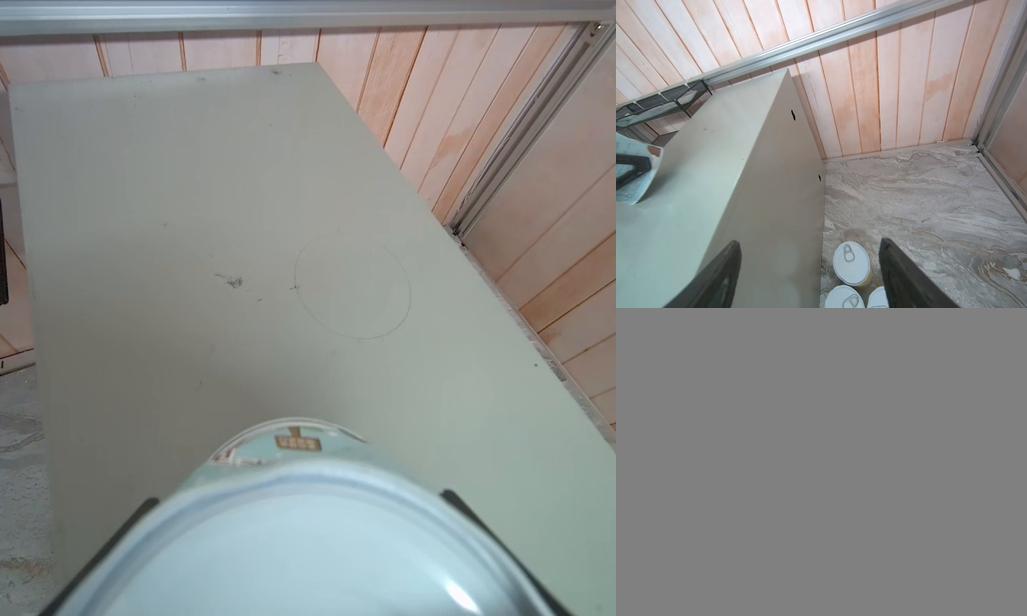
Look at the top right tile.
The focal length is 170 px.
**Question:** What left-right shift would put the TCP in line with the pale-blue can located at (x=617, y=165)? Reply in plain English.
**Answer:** It comes to 217 mm left.

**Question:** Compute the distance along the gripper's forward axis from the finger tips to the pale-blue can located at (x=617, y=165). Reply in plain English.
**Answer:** That'd be 111 mm.

